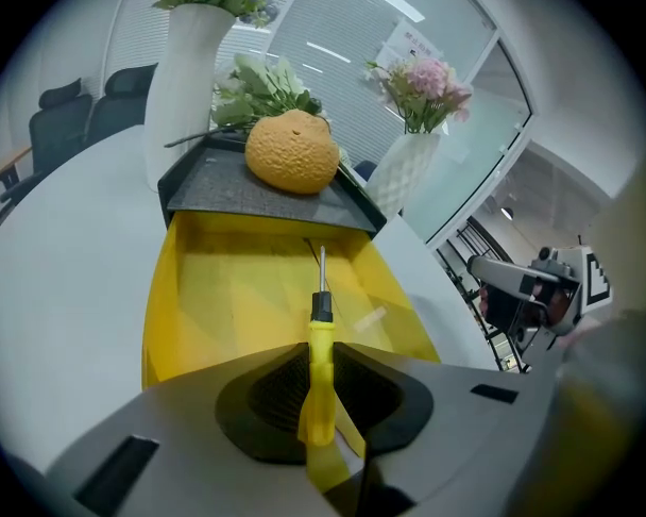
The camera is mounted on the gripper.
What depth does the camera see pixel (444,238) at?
That's 1.527 metres.

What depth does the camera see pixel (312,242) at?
That's 0.203 metres.

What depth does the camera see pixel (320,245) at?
That's 0.206 metres.

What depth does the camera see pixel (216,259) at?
That's 0.134 metres.

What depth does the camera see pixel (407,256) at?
That's 0.323 metres.

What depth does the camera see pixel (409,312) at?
That's 0.139 metres.

